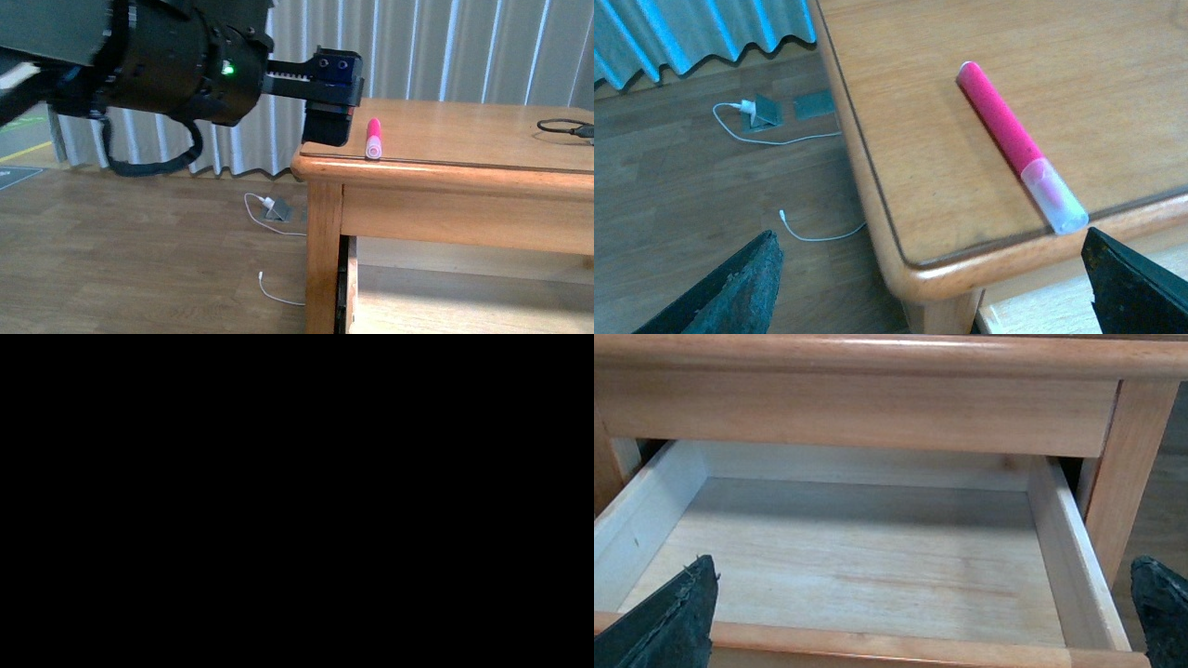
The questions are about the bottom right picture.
To get my fingers lined up with the drawer at (607, 537), which way and how far do I move sideways (metres)? -> Left 0.202 m
What's the along-axis gap between the gripper tips and the drawer at (607, 537) (metres)? -> 0.208 m
